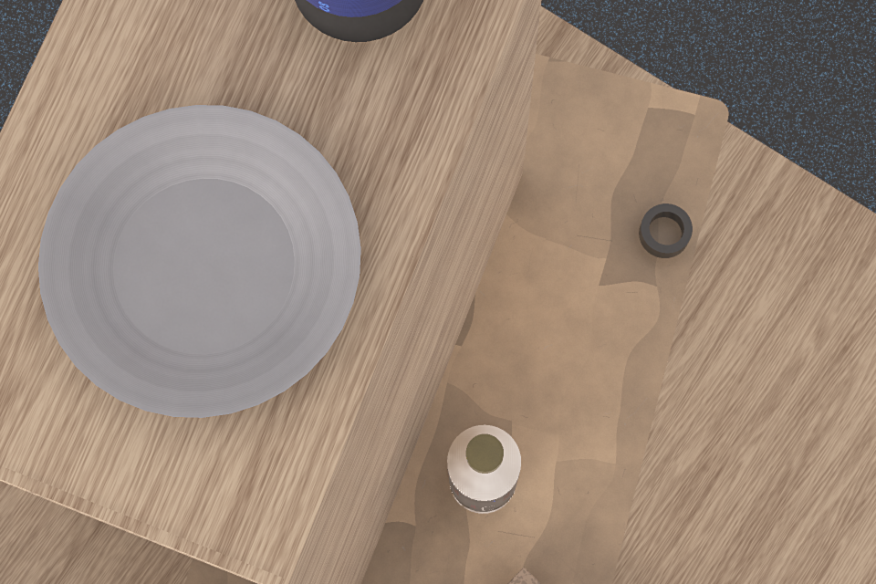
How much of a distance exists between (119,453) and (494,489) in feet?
1.387

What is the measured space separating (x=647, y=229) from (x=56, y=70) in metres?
0.636

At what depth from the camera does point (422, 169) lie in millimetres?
988

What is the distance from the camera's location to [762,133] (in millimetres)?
2189

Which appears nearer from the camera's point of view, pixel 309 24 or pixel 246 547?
pixel 246 547

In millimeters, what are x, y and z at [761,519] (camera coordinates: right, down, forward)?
(289, 203, 1422)

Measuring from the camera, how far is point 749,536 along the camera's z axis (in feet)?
4.653

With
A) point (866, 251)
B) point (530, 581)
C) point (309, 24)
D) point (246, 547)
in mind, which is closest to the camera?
point (246, 547)

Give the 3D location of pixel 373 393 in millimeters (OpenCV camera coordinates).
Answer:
(-40, 64, 997)

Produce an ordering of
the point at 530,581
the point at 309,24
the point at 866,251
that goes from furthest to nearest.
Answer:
the point at 866,251
the point at 530,581
the point at 309,24

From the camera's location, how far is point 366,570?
1.415 meters

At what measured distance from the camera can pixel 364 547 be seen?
51.89 inches

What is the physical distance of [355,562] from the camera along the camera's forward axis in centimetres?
128.7

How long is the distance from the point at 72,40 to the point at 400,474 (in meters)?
0.537

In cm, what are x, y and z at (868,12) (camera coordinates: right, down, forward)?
(60.1, -39.1, 222.7)

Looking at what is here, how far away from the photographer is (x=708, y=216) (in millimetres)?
1487

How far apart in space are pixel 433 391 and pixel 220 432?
484mm

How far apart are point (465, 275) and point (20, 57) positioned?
114.9cm

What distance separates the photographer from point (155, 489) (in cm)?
94.5

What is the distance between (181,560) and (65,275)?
526mm

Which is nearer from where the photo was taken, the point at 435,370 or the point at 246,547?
the point at 246,547

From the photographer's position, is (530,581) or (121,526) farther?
(530,581)

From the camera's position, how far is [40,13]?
2.251m
